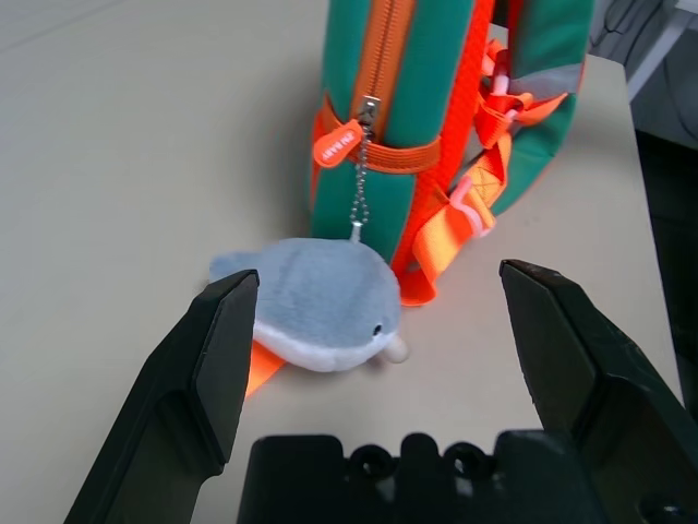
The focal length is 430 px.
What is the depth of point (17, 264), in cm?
23.3
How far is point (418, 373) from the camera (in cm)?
23.8
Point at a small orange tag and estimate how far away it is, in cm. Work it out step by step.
Location: (337, 143)
Opposite edges: (314, 160), (363, 130)
Span in pixels = sqrt((363 - 314)^2 + (160 - 130)^2) = 57 px
Real span: about 2.6 cm
Distance from the camera = focal length * real span / span in pixels = 430 * 2.6 / 57 = 19.6 cm
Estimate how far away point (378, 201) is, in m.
0.221
